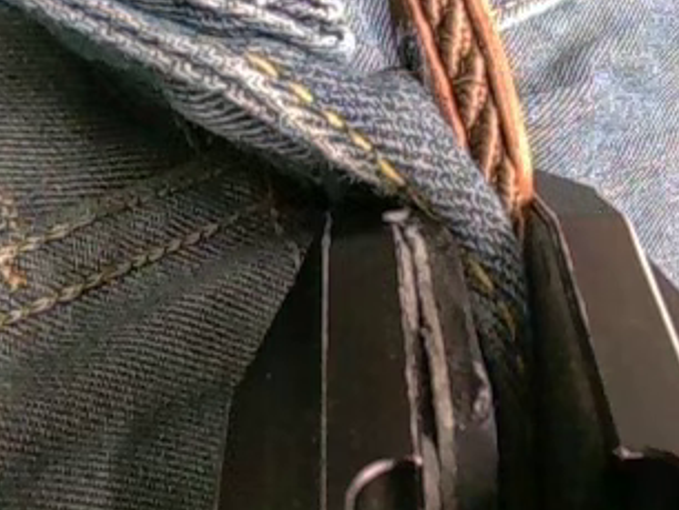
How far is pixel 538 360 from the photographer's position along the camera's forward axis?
73mm

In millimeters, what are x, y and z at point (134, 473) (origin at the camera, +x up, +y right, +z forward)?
(-23, -22, 94)

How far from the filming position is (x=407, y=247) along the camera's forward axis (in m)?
0.076

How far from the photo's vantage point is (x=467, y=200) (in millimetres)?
76

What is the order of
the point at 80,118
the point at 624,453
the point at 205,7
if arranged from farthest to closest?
1. the point at 80,118
2. the point at 205,7
3. the point at 624,453

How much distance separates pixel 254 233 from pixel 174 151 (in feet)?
0.045

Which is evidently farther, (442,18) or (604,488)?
(442,18)

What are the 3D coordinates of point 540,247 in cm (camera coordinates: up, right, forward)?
(0.1, 1.8, 7.6)

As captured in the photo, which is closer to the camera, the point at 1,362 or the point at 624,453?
the point at 624,453

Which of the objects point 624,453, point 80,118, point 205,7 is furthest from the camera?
point 80,118

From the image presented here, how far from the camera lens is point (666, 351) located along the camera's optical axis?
6.4 centimetres

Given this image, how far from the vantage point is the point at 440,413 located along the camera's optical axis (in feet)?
0.224

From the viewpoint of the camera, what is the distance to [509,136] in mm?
81

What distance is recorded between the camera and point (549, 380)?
0.069 meters

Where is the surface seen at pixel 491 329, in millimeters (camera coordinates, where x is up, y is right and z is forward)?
(-6, 13, 75)

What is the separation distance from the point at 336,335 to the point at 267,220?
0.045 meters

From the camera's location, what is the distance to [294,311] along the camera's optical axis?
0.235 ft

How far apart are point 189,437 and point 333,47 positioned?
4.6 centimetres

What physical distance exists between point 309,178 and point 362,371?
0.090ft

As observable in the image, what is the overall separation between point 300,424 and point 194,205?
0.051 meters

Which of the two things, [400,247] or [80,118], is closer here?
[400,247]

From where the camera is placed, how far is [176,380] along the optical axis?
99 millimetres

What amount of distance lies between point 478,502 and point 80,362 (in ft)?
0.159
